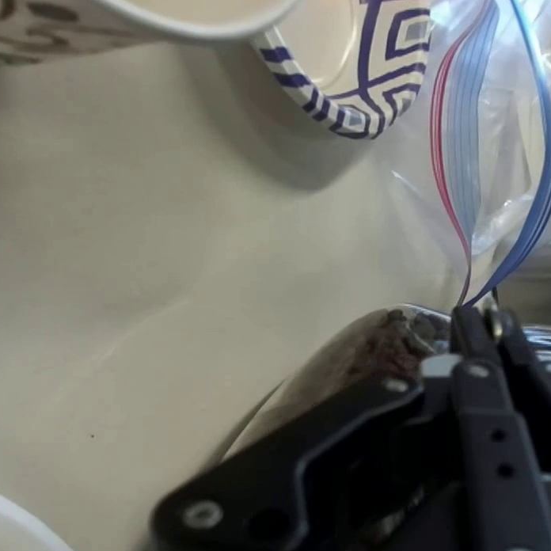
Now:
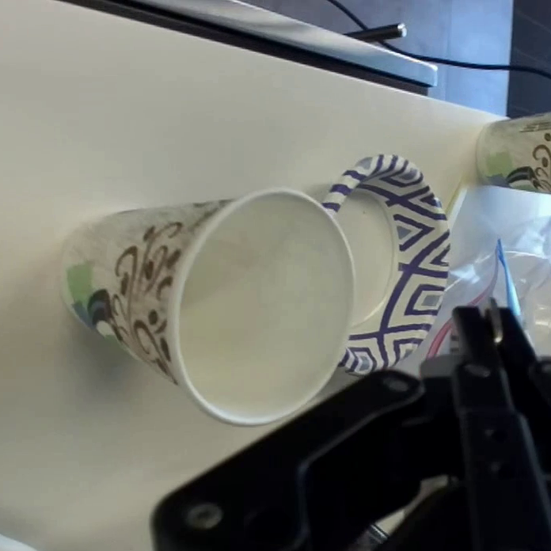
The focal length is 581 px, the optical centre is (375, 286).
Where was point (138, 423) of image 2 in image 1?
[31, 239]
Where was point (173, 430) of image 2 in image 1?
[100, 248]
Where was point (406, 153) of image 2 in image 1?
out of view
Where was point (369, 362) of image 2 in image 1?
[360, 116]
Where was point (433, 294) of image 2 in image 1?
[416, 21]
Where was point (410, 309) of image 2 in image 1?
[392, 50]
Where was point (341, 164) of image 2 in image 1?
out of view
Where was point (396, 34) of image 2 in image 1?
out of view
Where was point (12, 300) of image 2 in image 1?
out of view
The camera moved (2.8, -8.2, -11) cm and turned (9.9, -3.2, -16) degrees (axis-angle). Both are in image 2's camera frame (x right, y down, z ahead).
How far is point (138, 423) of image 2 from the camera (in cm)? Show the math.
Same point in image 1: (31, 239)
Lens distortion: small
With the camera's turn undone = (31, 239) rotated by (-9.9, 3.2, 16) degrees = (88, 253)
Disparity in y = 253 - 423 = -170 px
Pixels from centre = 253 - 286 = -33 px
Depth = (focal length * move down - pixels from centre * move ahead) / disparity = (581 * (-8.2) - (-33) * (-11)) / (-170) = (-4764.2 - 363) / (-170) = -5127.2 / (-170) = 30.2 cm
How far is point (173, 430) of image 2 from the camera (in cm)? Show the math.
Same point in image 1: (100, 248)
Lens distortion: small
With the camera's turn undone = (100, 248) rotated by (-9.9, 3.2, 16) degrees = (147, 279)
Disparity in y = 279 - 430 = -151 px
Pixels from centre = 279 - 286 = -7 px
Depth = (focal length * move down - pixels from centre * move ahead) / disparity = (581 * (-8.2) - (-7) * (-11)) / (-151) = (-4764.2 - 77) / (-151) = -4841.2 / (-151) = 32.1 cm
